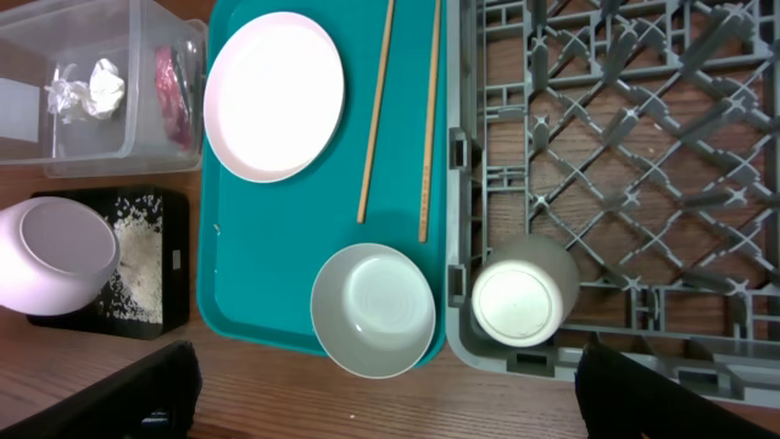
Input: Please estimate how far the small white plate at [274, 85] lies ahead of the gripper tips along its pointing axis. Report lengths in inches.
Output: 15.5 inches
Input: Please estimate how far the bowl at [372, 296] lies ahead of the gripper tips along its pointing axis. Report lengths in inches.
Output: 9.9 inches
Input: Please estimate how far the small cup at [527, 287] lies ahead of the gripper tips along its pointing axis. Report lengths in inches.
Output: 5.1 inches
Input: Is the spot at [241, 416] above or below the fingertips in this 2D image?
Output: below
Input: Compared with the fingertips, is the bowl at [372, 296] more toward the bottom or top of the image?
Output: top
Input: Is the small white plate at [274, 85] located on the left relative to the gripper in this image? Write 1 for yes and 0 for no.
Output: 1
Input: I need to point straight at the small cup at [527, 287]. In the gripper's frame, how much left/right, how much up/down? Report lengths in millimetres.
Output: 84 millimetres right and 67 millimetres down
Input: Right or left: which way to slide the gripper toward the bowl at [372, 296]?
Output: left
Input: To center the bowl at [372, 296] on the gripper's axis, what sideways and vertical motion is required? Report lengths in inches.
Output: 0.6 inches left and 6.4 inches down
